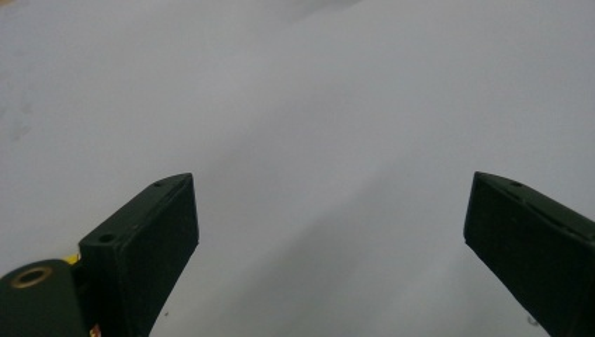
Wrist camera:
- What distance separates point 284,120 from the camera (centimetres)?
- approx. 18.5 cm
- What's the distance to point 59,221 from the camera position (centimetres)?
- approx. 16.4 cm
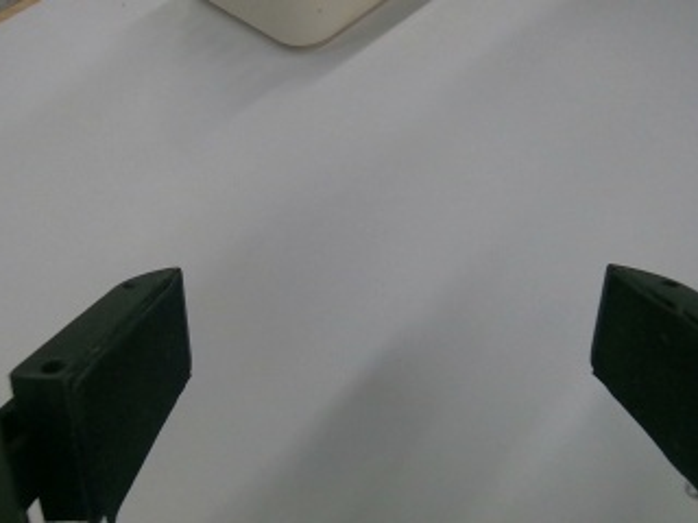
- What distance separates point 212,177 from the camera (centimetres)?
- approx. 21.4 cm
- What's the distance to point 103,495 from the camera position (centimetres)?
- approx. 6.7 cm
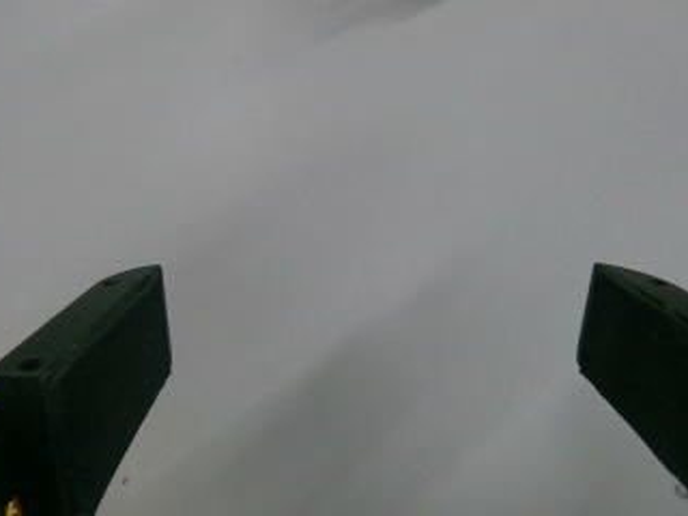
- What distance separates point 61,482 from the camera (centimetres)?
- approx. 6.1 cm
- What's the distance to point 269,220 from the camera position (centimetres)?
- approx. 17.9 cm
